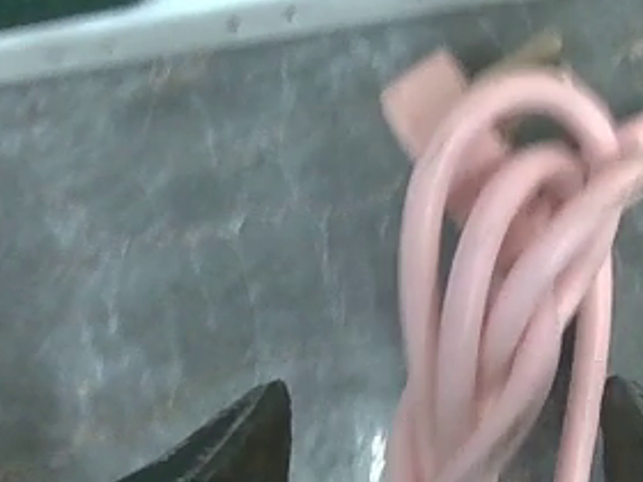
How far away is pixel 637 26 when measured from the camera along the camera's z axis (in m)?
0.189

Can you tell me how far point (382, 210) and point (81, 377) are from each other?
0.278ft

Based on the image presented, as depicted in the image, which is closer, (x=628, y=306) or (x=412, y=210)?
(x=412, y=210)

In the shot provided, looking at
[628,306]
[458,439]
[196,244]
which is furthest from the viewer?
[196,244]

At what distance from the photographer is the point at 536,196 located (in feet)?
0.535

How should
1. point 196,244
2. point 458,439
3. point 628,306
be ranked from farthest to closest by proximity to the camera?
point 196,244 → point 628,306 → point 458,439

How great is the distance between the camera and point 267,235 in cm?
21.3

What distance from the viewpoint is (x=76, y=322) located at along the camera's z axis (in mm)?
227

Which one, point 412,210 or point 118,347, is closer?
point 412,210

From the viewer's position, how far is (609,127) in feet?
0.530

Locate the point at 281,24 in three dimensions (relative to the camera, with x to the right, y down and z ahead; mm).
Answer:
(-8, -47, 204)

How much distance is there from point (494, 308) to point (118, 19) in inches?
3.93

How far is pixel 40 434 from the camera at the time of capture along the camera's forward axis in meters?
0.230

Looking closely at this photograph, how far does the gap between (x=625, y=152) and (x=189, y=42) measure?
4.04 inches

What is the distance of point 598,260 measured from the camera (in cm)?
16.5

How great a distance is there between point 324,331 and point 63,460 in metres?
0.074

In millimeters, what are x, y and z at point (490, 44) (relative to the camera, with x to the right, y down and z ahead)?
(38, -43, 199)

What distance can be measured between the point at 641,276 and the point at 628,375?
2.2 centimetres

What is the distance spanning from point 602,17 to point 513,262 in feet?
0.220

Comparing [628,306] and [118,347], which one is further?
[118,347]

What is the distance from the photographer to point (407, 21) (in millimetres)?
205

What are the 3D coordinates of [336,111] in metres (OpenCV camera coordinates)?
(0.004, -0.029, 0.209)

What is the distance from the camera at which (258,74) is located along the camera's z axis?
0.706 feet
